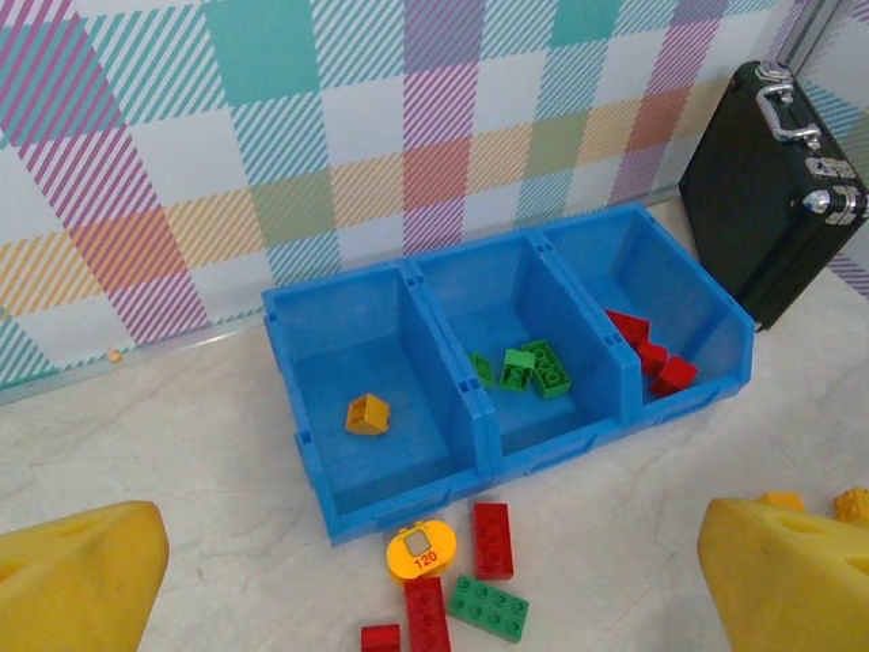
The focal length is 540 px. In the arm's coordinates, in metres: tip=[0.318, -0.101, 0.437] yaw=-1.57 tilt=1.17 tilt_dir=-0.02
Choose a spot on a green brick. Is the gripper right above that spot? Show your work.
Green brick: at (486, 607)
Going straight down, the gripper lands: below the picture
Error right in the picture ≈ 0.067 m
Error up in the picture ≈ 0.083 m
Picture right, in the arm's axes = (cos(yaw), sin(yaw)) = (cos(-1.57), sin(-1.57)) = (0.001, -1.000)
Picture up, in the arm's axes = (-sin(yaw), cos(yaw)) = (1.000, 0.001)
Move = error right · picture right + error up · picture up = 0.067 · (0.001, -1.000) + 0.083 · (1.000, 0.001) = (0.083, -0.067) m
Target = tip + move = (0.318, -0.101) + (0.083, -0.067) = (0.401, -0.168) m
Distance to move = √(0.083² + (-0.067)²) = 0.107 m
Lined up (within 0.02 m)? 0.107 ≥ 0.02, so no
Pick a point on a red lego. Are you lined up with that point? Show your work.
Red lego: at (493, 549)
Going straight down, the gripper lands: below the picture
Error right in the picture ≈ 0.076 m
Error up in the picture ≈ 0.130 m
Picture right, in the arm's axes = (cos(yaw), sin(yaw)) = (cos(-1.57), sin(-1.57)) = (0.001, -1.000)
Picture up, in the arm's axes = (-sin(yaw), cos(yaw)) = (1.000, 0.001)
Move = error right · picture right + error up · picture up = 0.076 · (0.001, -1.000) + 0.130 · (1.000, 0.001) = (0.130, -0.076) m
Target = tip + move = (0.318, -0.101) + (0.130, -0.076) = (0.448, -0.177) m
Distance to move = √(0.130² + (-0.076)²) = 0.151 m
Lined up (within 0.02 m)? 0.151 ≥ 0.02, so no
